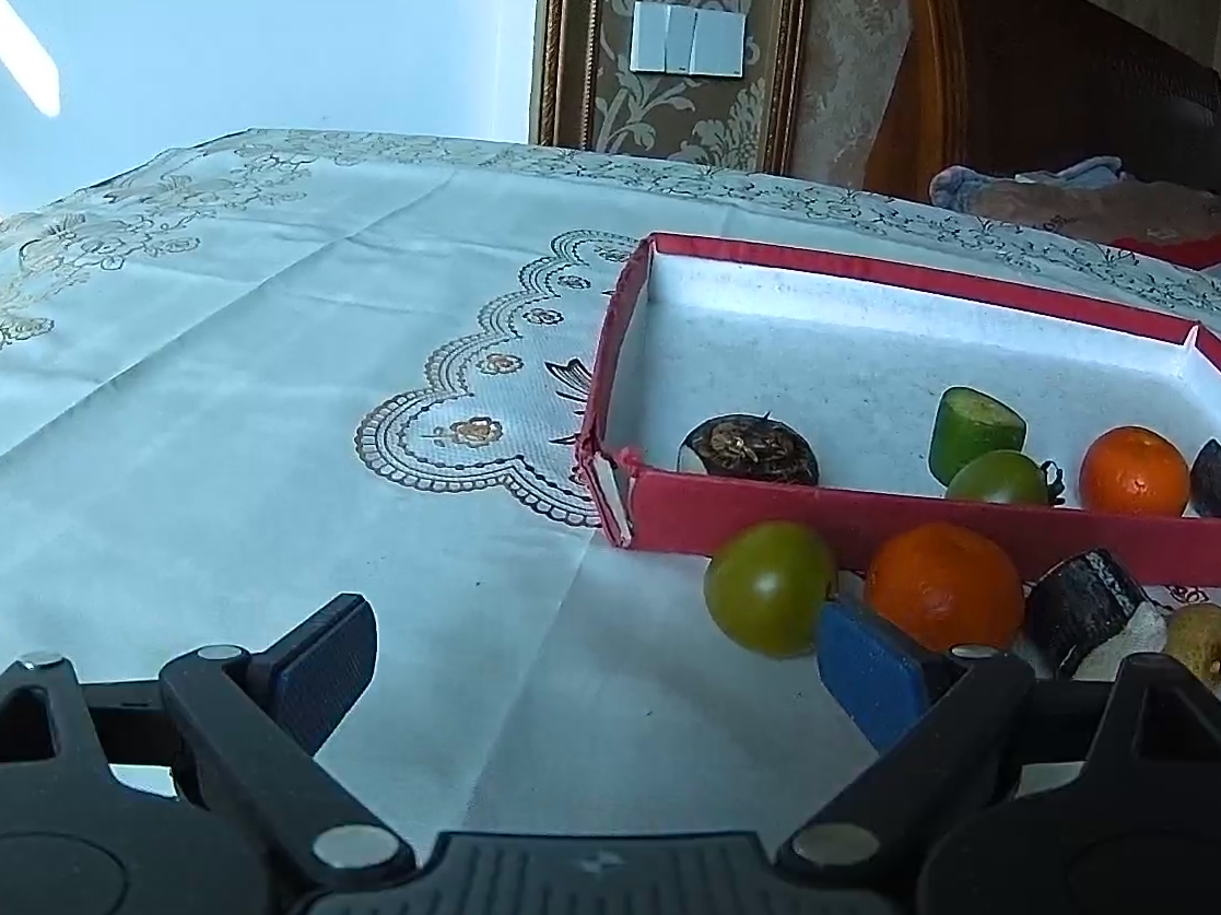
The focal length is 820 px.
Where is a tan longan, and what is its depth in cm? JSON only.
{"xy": [1204, 637], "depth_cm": 17.3}
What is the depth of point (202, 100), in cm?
78.5
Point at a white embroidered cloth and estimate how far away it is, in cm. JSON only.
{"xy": [168, 379], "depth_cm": 29.4}
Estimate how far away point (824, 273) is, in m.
0.377
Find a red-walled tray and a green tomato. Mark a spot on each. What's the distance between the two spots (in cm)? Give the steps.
Red-walled tray: at (1081, 535), depth ≈ 21.0 cm
Green tomato: at (771, 584), depth ≈ 18.9 cm
Offset in the image plane ≈ 10.2 cm
Depth offset = 21.0 − 18.9 = 2.1 cm
Distance = √(offset in the image plane² + depth offset²) = √(10.2² + 2.1²) = 10.4 cm
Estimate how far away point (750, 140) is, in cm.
109.8
